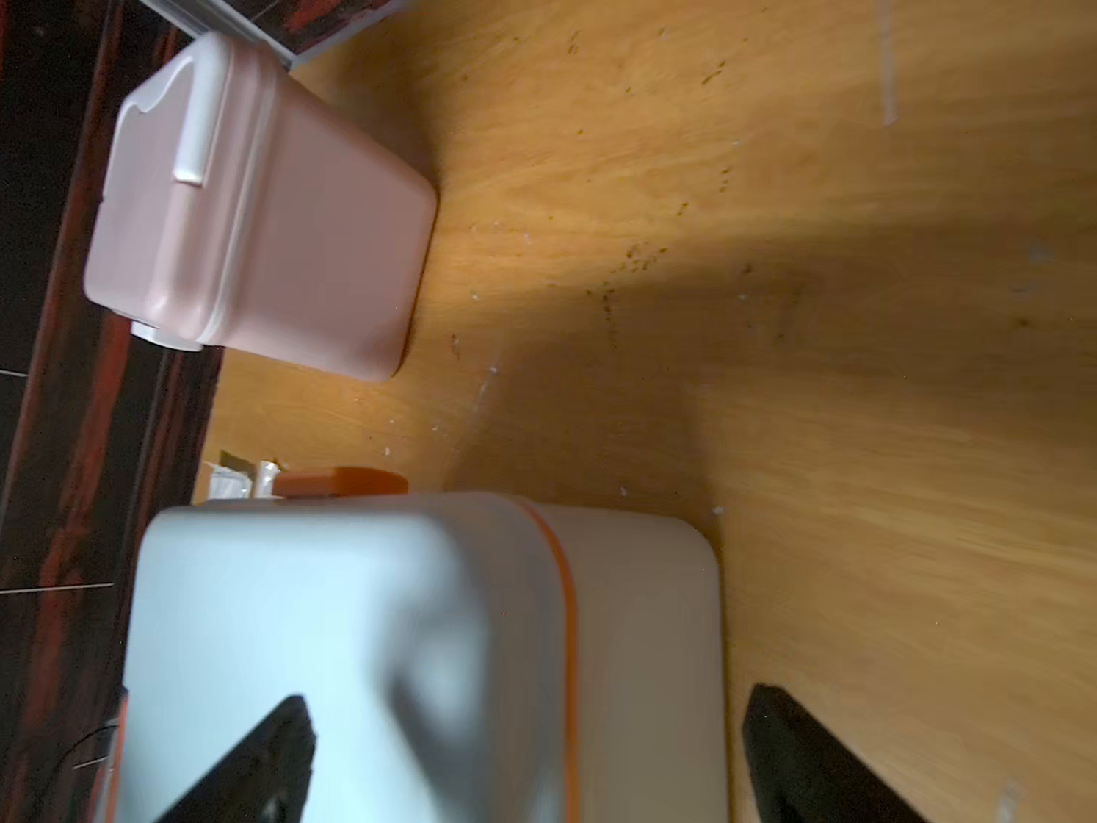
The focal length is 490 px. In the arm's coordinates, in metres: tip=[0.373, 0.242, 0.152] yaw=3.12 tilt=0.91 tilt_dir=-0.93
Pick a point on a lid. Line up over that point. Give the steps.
Lid: at (432, 739)
Spot straight below the gripper: (735, 631)
Offset right in the image ~ -0.029 m
Offset up in the image ~ -0.010 m
Image right, in the arm's axes = (cos(yaw), sin(yaw)) = (cos(3.12), sin(3.12)) = (-1.000, 0.022)
Image up, in the arm's axes = (-sin(yaw), cos(yaw)) = (-0.022, -1.000)
Move = offset right * image right + offset up * image up = -0.029 * (-1.000, 0.022) + (-0.010) * (-0.022, -1.000) = (0.029, 0.009) m
Goal = tip + move = (0.373, 0.242) + (0.029, 0.009) = (0.402, 0.251) m
Distance to move = sqrt(0.029**2 + 0.009**2) = 0.030 m
Already lined up (within 0.02 m)? 0.030 >= 0.02, so no
